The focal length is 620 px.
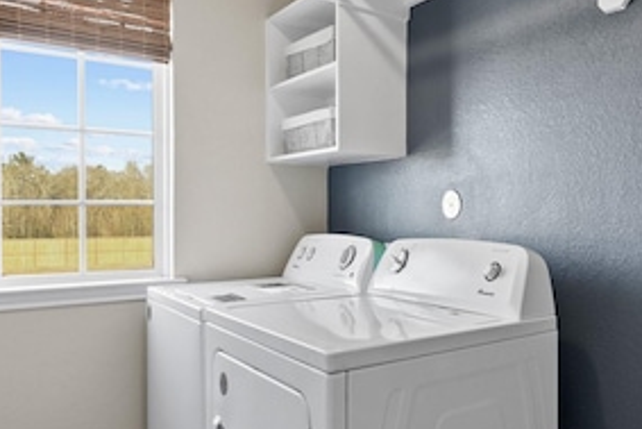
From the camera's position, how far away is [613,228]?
1438 mm

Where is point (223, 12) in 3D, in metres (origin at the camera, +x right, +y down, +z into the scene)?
(-0.36, -0.81, 2.65)

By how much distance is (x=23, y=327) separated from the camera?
2362 millimetres

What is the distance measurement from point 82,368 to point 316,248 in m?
0.91

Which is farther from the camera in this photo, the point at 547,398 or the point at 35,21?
the point at 35,21

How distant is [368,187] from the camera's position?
2.51 m

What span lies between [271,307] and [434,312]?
0.44 meters

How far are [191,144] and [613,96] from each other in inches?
65.7

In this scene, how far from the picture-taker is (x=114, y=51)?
8.16 ft

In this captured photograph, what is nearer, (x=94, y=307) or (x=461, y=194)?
(x=461, y=194)

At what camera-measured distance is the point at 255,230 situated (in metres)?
2.71

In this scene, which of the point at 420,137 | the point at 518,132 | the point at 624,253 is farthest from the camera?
the point at 420,137

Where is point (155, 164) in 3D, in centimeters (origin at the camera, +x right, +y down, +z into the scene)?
(-60, -19, 262)

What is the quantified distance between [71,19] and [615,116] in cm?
190

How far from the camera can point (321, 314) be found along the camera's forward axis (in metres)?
1.62

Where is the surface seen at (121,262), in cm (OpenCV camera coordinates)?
(-71, 18, 259)

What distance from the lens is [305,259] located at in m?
2.49

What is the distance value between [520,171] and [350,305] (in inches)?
24.7

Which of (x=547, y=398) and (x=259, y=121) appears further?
(x=259, y=121)

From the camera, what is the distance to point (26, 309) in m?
2.36

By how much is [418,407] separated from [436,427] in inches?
2.8

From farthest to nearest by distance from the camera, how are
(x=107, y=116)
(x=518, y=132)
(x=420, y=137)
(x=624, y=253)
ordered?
(x=107, y=116)
(x=420, y=137)
(x=518, y=132)
(x=624, y=253)

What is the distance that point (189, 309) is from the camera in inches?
76.1
